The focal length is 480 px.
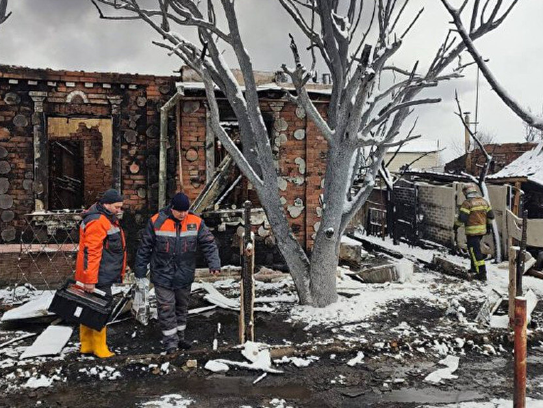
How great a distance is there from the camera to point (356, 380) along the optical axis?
16.5ft

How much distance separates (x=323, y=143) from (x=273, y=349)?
5.40 m

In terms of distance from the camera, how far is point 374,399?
460cm

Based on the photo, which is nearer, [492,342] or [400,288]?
[492,342]

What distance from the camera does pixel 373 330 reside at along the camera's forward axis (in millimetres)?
6409

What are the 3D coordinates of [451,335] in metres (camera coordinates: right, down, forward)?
(2.31, 1.68, 6.03)

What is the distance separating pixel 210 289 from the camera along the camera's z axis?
26.4 feet

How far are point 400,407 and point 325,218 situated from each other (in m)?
3.27

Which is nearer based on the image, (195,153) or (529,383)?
(529,383)

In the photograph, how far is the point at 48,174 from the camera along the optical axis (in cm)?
952

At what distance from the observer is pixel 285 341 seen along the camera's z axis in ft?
19.6

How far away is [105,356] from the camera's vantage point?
5.47 metres

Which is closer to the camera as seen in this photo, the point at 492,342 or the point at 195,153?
the point at 492,342

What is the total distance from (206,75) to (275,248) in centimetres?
412

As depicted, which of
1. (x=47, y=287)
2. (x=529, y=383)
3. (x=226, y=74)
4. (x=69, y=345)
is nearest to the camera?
(x=529, y=383)

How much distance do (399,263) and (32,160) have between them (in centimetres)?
764

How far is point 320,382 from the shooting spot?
4.97m

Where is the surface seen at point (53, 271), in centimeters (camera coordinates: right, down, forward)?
(-401, 125, 893)

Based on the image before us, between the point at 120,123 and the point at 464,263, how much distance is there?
8.92 meters

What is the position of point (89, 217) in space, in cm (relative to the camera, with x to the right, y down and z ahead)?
(-211, 16, 559)

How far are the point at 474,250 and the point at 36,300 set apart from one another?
8020 millimetres

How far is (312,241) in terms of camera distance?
395 inches

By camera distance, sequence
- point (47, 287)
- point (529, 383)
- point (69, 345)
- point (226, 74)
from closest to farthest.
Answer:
point (529, 383), point (69, 345), point (226, 74), point (47, 287)
